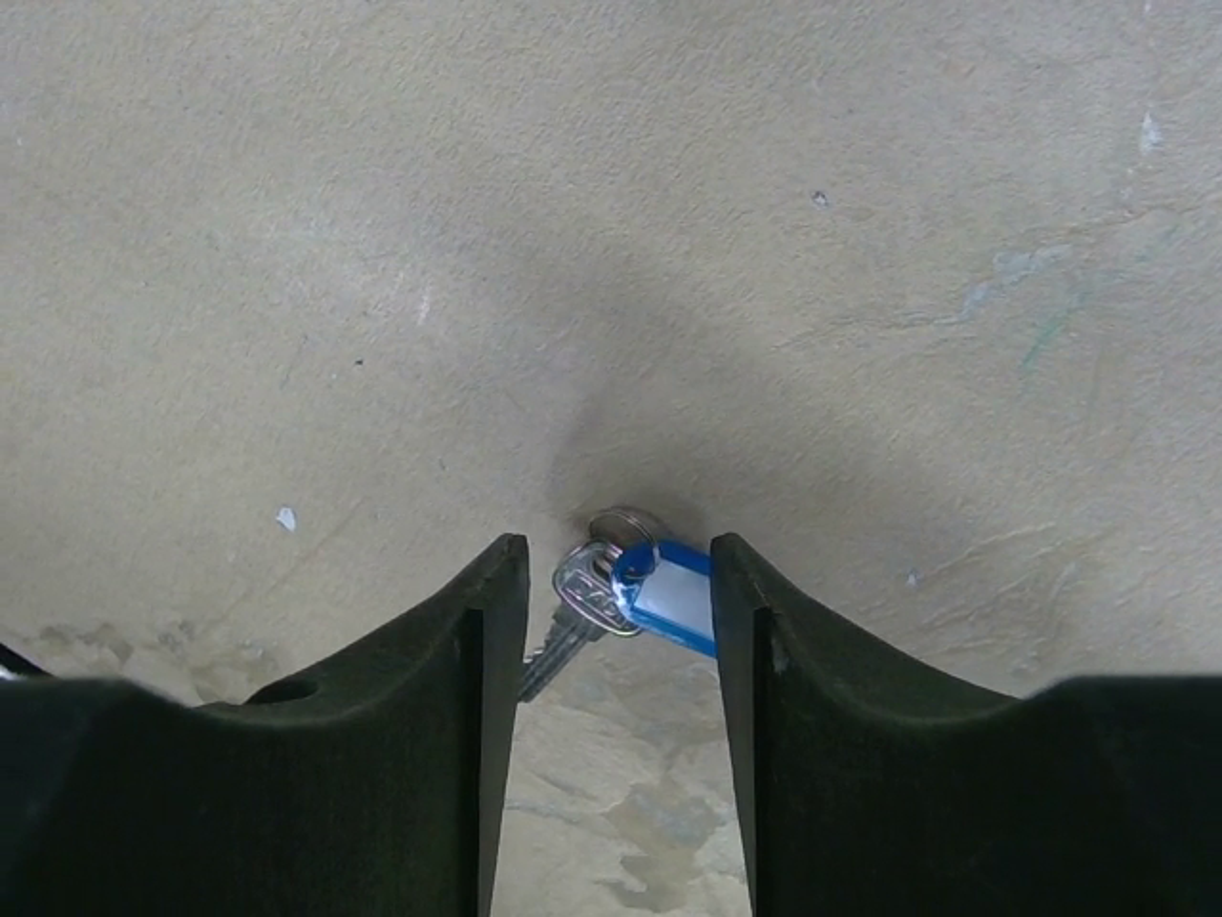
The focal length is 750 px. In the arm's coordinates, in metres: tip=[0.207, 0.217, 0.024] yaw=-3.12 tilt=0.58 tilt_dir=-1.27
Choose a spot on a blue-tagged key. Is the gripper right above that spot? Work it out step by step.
Blue-tagged key: at (659, 577)
Spot straight below the gripper: (631, 517)
Error right in the image ≈ 0.007 m
Error up in the image ≈ -0.010 m
Image right, in the arm's axes = (cos(yaw), sin(yaw)) = (cos(-3.12), sin(-3.12)) = (-1.000, -0.022)
Image up, in the arm's axes = (-sin(yaw), cos(yaw)) = (0.022, -1.000)
Move = error right × image right + error up × image up = 0.007 × (-1.000, -0.022) + (-0.010) × (0.022, -1.000) = (-0.007, 0.010) m
Target = tip + move = (0.207, 0.217) + (-0.007, 0.010) = (0.200, 0.227) m
Distance to move = √((-0.007)² + 0.010²) = 0.012 m
Lined up (within 0.02 m)? 0.012 < 0.02, so yes
